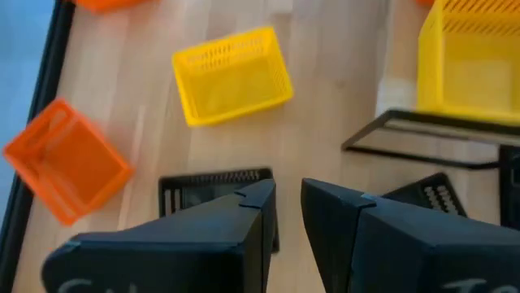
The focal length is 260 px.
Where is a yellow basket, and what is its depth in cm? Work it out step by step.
Location: (233, 81)
Edges: (220, 39), (242, 114)
Size in the image = sqrt((242 - 220)^2 + (114 - 39)^2) = 78 px
Physical size ≈ 11.6 cm
Distance = focal length * physical size / size in the image = 260 * 11.6 / 78 = 38.7 cm
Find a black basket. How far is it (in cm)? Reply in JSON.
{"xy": [431, 194], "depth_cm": 37.6}
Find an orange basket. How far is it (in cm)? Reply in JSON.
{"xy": [73, 169], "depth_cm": 41.0}
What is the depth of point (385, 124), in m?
0.251
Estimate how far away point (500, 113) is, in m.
0.205
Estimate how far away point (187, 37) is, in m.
0.444
